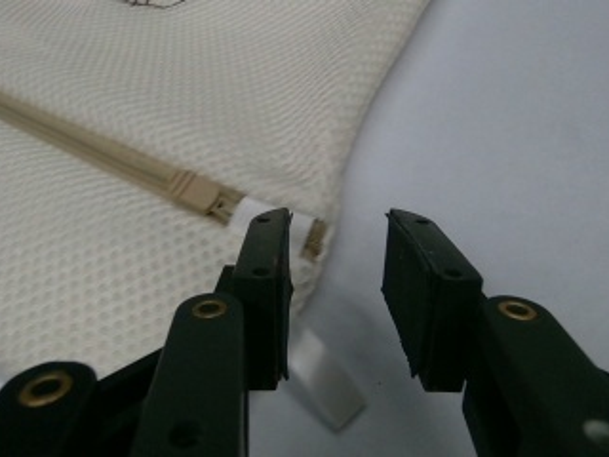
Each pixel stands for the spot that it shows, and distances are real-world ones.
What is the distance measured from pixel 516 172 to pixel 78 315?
141mm

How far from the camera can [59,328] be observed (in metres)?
0.105

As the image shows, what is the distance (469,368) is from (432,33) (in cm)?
15.5

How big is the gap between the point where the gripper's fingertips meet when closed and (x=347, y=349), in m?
0.030

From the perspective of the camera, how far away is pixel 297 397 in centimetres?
11.5

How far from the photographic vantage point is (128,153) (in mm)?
143

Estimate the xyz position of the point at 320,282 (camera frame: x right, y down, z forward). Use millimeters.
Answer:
(5, 16, 119)

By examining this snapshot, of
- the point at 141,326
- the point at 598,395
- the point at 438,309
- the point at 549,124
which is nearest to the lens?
the point at 598,395

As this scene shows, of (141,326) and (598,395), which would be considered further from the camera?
(141,326)

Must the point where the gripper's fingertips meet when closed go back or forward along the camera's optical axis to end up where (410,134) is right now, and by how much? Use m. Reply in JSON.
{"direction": "forward", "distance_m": 0.039}

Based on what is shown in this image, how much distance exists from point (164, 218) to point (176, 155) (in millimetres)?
25

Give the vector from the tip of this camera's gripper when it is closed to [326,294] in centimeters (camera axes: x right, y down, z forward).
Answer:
(-0.2, 1.2, 0.5)

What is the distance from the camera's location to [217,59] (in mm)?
179

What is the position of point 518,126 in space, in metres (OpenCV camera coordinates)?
(0.078, -0.037, 0.150)

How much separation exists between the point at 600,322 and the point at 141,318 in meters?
0.124

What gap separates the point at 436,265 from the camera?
0.246 ft

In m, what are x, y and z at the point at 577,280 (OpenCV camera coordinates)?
(0.079, 0.015, 0.120)

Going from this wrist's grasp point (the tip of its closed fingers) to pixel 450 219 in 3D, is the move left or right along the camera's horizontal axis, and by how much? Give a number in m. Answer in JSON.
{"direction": "right", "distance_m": 0.038}

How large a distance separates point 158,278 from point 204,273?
0.042ft

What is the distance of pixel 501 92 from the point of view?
15.9 cm

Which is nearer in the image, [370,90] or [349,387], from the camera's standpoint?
[349,387]

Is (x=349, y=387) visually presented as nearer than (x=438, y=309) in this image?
No

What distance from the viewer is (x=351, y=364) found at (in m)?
0.118

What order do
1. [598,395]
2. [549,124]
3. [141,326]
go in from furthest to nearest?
[549,124], [141,326], [598,395]

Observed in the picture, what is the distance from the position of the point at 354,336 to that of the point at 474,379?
54 millimetres

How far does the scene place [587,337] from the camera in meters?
0.112

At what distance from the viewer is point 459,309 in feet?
0.235
